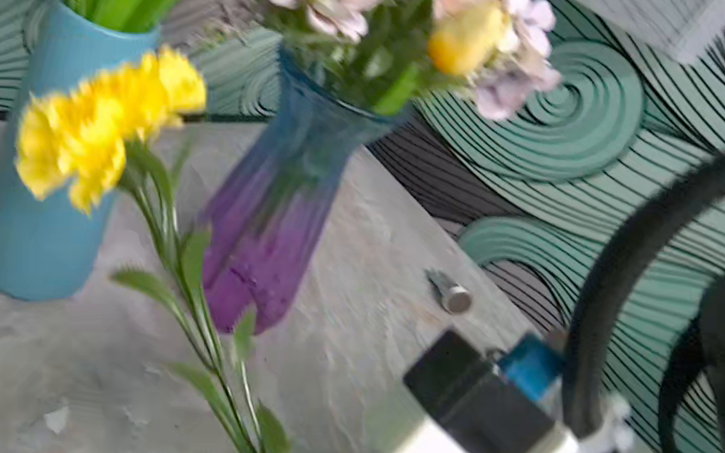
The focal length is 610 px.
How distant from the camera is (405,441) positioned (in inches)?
8.15

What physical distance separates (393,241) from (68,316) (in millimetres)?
414

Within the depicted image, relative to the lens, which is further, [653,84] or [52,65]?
[653,84]

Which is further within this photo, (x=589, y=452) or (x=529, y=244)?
(x=529, y=244)

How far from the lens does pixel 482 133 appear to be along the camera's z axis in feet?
2.875

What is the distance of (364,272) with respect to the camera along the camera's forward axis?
69.6cm

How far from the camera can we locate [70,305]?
44.8 cm

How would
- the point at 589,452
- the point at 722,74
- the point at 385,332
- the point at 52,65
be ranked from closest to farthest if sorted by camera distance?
the point at 589,452, the point at 52,65, the point at 385,332, the point at 722,74

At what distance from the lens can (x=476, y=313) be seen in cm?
74.9

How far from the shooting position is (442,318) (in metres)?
0.709

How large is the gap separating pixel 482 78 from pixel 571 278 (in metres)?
0.435

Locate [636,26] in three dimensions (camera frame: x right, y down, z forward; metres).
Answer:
(0.241, -0.181, 0.686)

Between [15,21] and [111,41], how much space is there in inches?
11.79

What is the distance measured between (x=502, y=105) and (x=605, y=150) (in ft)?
1.232

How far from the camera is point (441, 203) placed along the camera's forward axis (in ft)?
3.020

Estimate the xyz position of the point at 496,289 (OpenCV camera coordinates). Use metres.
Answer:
(0.136, 0.063, 0.803)

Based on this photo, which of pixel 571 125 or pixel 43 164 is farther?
pixel 571 125

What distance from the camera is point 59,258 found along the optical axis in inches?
16.33

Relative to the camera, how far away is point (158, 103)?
209mm

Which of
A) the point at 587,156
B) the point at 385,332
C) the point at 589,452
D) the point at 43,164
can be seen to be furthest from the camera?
the point at 587,156

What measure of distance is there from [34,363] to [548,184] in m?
0.633

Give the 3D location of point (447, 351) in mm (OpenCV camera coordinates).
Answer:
(23, 37, 224)

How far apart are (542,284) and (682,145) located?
0.661ft
